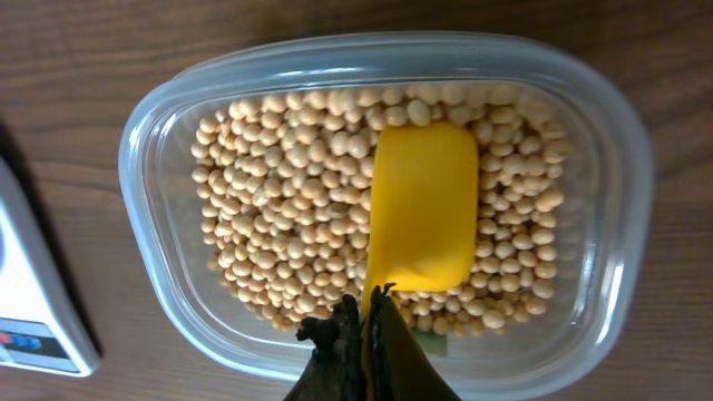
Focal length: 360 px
**Question:** If the yellow scoop near (x=425, y=184) marks the destination, how far should the white scale near (x=46, y=343) travel left/right, up/down and forward/back as the camera sees it?
**Answer:** Right: 25cm, up: 11cm and back: 15cm.

**Question:** Given a maximum jaw aperture of 4.8cm, is the yellow scoop near (x=425, y=184) too wide to be grasped between the jaws? (Y/N)
**Answer:** N.

